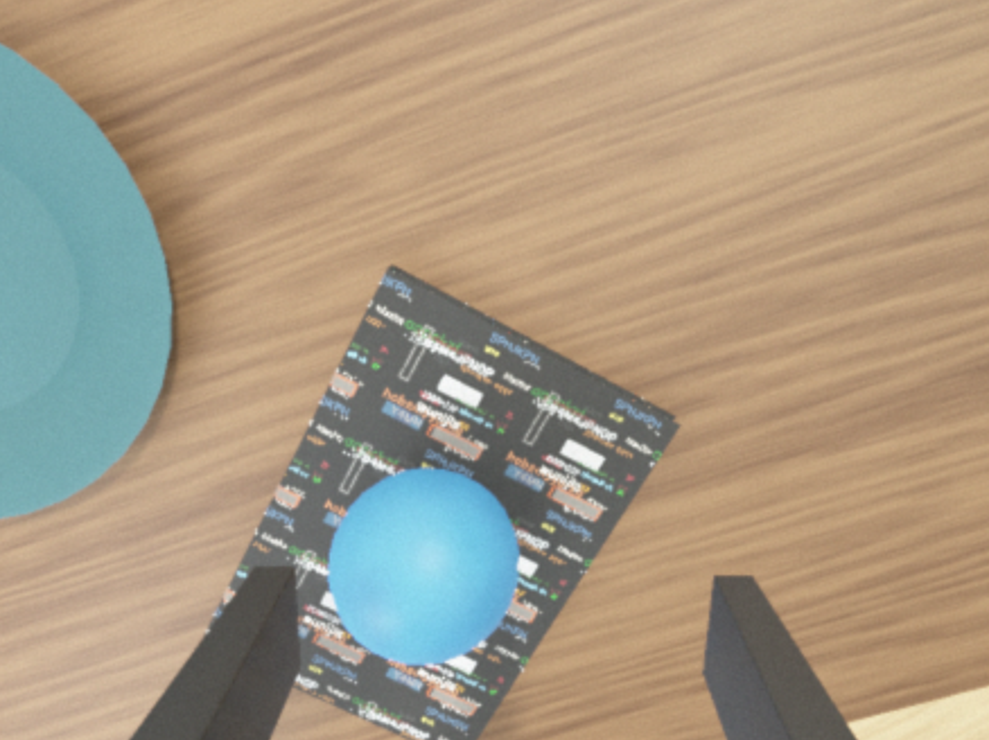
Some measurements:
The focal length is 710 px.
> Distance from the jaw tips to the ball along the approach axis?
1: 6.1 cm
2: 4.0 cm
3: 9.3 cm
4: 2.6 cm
3: 9.3 cm
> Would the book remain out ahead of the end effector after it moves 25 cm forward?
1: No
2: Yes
1: No
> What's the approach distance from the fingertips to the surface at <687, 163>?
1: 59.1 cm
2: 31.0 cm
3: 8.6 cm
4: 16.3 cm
4: 16.3 cm
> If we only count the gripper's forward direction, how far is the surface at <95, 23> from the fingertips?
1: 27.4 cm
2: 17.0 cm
2: 17.0 cm
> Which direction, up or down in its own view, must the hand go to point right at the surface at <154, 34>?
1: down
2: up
2: up
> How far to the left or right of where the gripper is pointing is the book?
1.1 cm to the left
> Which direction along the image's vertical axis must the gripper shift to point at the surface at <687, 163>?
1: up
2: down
1: up
